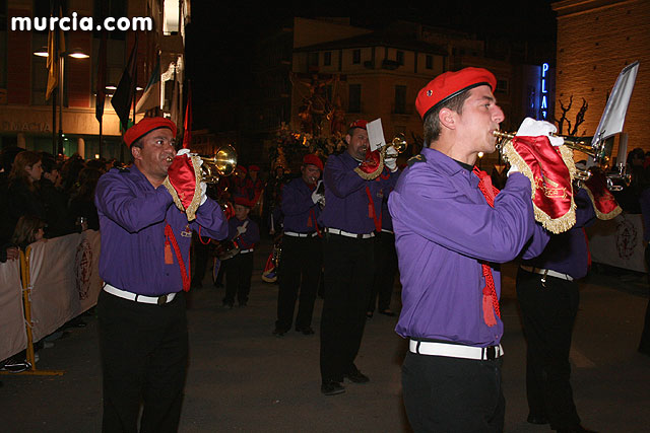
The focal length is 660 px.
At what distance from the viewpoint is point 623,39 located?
1156 inches

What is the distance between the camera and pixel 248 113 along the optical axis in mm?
72688

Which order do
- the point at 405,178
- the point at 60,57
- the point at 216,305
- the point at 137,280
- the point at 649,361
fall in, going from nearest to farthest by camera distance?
the point at 405,178
the point at 137,280
the point at 649,361
the point at 216,305
the point at 60,57

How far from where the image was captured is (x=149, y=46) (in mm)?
33531

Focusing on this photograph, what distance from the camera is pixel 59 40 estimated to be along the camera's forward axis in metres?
17.2

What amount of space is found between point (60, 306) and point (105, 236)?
4429 mm

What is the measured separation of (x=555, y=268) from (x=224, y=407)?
120 inches

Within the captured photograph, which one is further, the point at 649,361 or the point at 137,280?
the point at 649,361

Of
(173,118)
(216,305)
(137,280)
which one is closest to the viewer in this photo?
(137,280)

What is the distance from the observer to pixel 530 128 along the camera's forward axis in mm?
2660

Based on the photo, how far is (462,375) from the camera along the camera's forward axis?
9.09 feet

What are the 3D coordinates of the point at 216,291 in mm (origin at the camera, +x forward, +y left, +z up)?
(12117, 1974, -1371)

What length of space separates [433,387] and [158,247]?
82.9 inches

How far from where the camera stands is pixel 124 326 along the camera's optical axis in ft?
13.2

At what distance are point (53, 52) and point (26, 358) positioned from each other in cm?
1192

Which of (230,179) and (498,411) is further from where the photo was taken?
(230,179)

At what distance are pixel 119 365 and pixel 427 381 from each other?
2.01 m

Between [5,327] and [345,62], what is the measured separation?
51.7 metres

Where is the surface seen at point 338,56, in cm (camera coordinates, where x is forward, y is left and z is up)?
(5644, -117, 1364)

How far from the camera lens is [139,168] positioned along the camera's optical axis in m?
4.44

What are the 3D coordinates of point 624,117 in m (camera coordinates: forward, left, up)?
(2.69, -1.21, 0.40)

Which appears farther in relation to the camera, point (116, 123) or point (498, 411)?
point (116, 123)

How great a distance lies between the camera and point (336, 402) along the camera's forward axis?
238 inches
